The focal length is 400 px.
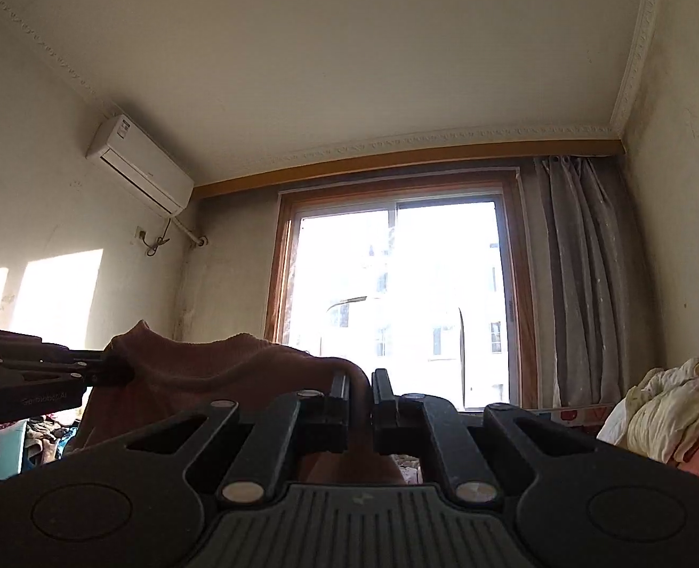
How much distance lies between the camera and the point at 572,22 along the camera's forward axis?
4.441 feet

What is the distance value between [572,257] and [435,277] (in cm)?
79.4

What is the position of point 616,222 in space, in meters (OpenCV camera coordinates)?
(1.471, -0.342, 1.824)

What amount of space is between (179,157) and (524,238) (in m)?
2.326

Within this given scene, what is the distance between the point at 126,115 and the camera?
2.103 meters

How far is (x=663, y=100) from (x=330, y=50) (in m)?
1.664

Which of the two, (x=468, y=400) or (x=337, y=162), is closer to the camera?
(x=468, y=400)

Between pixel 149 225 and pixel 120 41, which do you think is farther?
pixel 149 225

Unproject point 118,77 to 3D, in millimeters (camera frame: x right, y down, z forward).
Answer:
(-1350, -1195, 1795)

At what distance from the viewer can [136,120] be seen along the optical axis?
2.151 metres

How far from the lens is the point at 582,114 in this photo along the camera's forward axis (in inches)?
75.03

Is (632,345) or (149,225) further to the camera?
(149,225)

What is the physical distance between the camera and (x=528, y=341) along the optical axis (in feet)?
6.231

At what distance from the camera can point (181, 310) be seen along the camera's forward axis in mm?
2685

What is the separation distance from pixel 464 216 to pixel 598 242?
0.841 m

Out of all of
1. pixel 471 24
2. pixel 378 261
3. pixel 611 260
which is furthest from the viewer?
pixel 378 261

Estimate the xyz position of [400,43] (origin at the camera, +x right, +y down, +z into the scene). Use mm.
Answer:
(238, -1163, 1664)

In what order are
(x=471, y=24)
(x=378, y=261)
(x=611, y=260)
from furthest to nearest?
(x=378, y=261)
(x=611, y=260)
(x=471, y=24)

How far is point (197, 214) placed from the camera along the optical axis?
9.614 ft

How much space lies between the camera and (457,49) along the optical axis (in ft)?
5.422

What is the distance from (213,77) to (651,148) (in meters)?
2.384

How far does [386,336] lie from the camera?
7.196 feet

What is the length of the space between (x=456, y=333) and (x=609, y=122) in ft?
5.352
